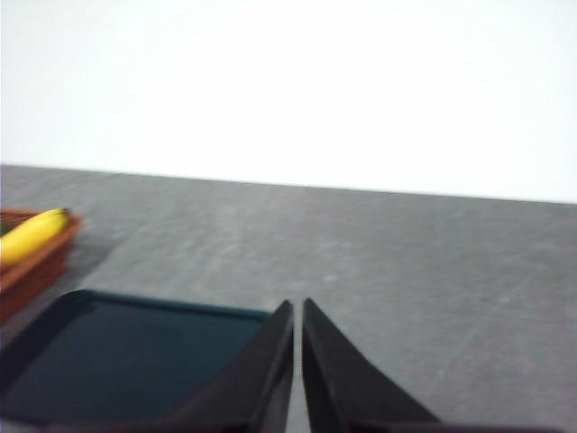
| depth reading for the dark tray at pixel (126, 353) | 41.2 cm |
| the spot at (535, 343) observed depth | 42.0 cm |
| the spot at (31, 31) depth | 72.2 cm |
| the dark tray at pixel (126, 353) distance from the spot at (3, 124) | 67.2 cm |
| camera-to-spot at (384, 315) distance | 45.9 cm |
